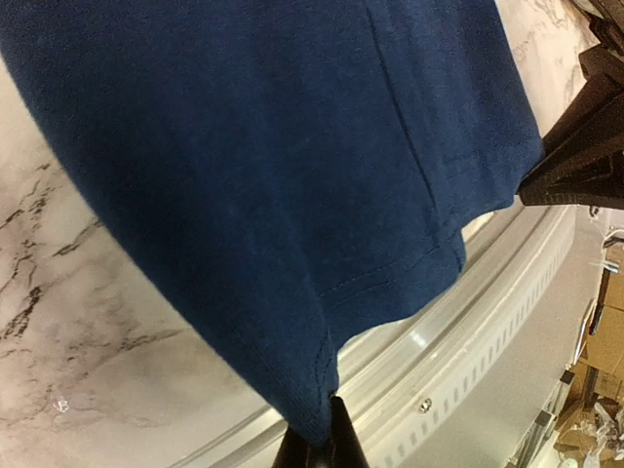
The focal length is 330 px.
Q: Find the distance between the surface at (466, 190) and the camera.
(A) 55.9 cm (B) 13.5 cm (C) 27.4 cm
A: B
Q: The surface at (283, 57) vs the surface at (587, 377): is the first one farther from the camera?
(A) No (B) Yes
A: A
Q: Of the surface at (255, 250) and the surface at (465, 96), which has the smaller depth?
(A) the surface at (255, 250) (B) the surface at (465, 96)
A: A
